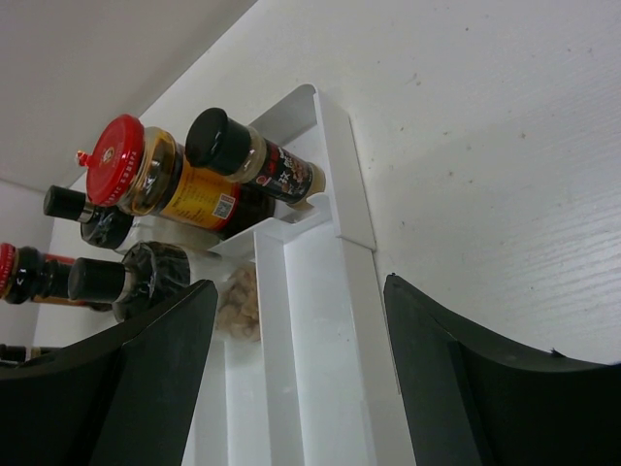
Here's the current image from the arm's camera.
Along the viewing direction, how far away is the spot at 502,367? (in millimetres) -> About 61mm from the camera.
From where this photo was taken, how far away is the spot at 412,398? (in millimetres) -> It's 111mm away.
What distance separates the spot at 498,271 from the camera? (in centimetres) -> Around 21.3cm.
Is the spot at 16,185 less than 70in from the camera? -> yes
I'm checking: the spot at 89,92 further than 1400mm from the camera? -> no
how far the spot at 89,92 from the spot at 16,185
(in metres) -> I get 0.362m.
